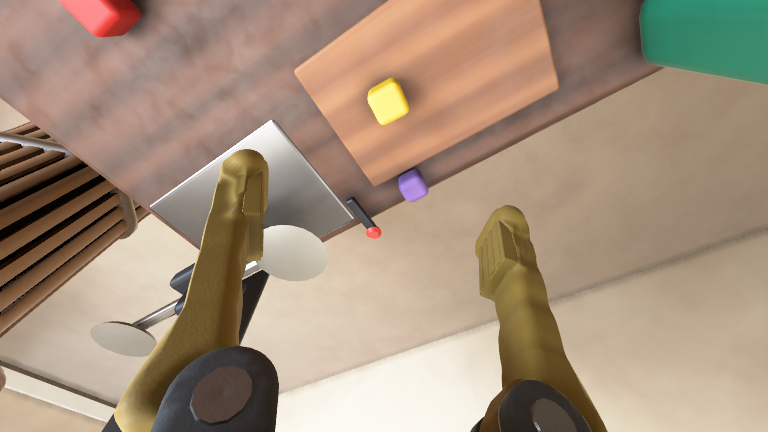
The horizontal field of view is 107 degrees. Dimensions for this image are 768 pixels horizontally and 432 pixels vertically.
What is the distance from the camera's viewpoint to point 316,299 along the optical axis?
167.1 cm

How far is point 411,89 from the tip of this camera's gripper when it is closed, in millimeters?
194

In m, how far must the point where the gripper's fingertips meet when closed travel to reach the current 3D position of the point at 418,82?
0.195

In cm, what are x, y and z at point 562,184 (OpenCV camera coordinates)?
(77.9, -13.7, 125.9)

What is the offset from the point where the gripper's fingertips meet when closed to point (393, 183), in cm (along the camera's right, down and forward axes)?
(1.3, -3.5, 22.1)

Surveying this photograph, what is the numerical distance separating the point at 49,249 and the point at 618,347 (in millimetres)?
2006

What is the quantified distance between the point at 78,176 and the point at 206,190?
0.395 m

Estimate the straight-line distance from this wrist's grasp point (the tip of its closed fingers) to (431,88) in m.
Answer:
0.198

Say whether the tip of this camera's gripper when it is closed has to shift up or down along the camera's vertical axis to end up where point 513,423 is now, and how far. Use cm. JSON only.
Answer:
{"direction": "down", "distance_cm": 4.7}

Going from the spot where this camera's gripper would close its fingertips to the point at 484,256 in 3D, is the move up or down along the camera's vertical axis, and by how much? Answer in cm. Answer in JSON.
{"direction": "down", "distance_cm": 2.3}

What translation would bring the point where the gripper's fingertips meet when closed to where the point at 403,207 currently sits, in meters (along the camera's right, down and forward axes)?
(0.090, -0.033, 1.180)

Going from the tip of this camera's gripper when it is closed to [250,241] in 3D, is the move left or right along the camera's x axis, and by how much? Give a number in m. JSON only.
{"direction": "left", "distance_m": 0.044}

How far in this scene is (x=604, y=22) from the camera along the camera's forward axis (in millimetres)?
264

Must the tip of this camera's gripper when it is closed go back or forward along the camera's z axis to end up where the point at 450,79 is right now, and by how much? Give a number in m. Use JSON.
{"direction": "forward", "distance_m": 0.145}

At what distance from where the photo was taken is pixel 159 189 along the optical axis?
0.356 meters

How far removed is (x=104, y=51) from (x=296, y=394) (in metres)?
2.524

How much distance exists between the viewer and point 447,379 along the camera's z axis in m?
1.710

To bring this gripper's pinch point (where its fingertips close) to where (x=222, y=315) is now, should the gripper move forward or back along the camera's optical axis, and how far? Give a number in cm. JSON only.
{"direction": "back", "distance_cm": 7.3}

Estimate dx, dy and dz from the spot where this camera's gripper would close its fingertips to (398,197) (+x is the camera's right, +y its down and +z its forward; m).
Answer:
(0.020, -0.018, 0.233)

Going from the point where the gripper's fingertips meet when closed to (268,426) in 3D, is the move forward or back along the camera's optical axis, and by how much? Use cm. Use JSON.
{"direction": "back", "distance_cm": 8.9}
